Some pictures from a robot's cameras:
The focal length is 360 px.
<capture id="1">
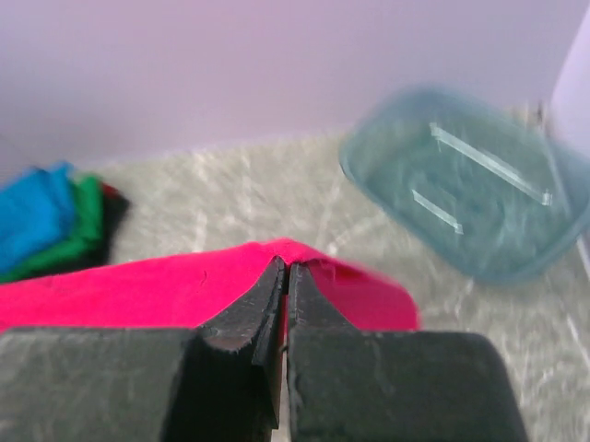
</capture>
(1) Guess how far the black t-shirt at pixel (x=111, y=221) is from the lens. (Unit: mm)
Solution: About 772 millimeters
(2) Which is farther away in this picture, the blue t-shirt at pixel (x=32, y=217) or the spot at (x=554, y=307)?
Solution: The blue t-shirt at pixel (x=32, y=217)
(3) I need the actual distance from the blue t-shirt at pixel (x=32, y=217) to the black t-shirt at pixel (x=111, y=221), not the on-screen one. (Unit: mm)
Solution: About 140 millimeters
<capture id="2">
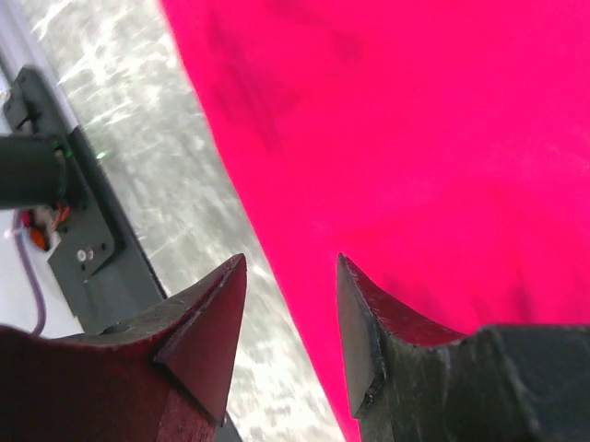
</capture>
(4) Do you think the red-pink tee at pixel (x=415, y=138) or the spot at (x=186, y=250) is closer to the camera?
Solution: The red-pink tee at pixel (x=415, y=138)
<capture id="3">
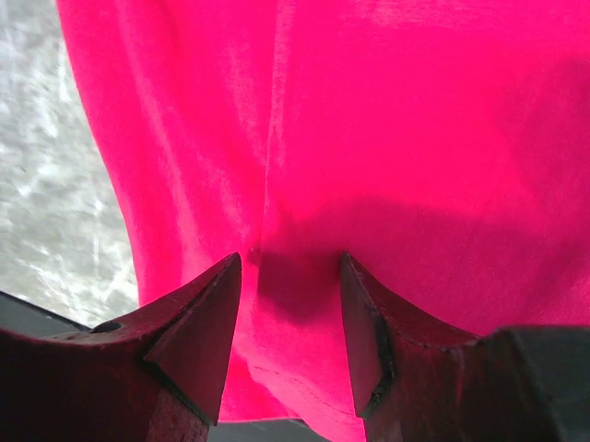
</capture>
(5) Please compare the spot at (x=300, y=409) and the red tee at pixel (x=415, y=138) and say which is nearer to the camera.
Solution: The red tee at pixel (x=415, y=138)
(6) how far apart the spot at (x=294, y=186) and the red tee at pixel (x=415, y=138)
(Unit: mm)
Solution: About 48 millimeters
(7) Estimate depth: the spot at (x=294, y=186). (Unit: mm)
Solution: About 143 millimeters
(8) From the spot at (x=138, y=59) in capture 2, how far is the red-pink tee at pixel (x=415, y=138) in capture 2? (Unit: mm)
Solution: About 220 millimeters
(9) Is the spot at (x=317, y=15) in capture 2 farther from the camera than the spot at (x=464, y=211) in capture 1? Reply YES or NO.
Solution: NO
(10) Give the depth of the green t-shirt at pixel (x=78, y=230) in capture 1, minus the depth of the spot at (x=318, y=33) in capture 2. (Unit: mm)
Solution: 522 millimeters
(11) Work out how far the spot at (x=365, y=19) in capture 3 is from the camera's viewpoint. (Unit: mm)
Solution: About 117 millimeters
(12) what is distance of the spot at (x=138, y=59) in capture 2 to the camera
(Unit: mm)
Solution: About 274 millimeters
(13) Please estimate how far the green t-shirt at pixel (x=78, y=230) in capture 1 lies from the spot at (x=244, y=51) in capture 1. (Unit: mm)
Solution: About 476 millimeters
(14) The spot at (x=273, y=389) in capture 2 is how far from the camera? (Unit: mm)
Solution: About 249 millimeters
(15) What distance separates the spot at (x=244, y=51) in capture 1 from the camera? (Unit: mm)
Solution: About 620 millimeters
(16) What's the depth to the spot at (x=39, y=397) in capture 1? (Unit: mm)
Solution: About 30 millimeters
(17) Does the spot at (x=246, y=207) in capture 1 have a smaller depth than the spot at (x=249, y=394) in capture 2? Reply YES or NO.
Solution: NO
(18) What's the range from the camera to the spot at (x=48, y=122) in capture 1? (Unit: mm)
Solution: About 805 millimeters
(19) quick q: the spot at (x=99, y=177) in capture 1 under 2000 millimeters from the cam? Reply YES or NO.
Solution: YES
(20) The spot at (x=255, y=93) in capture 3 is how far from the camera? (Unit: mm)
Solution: About 136 millimeters
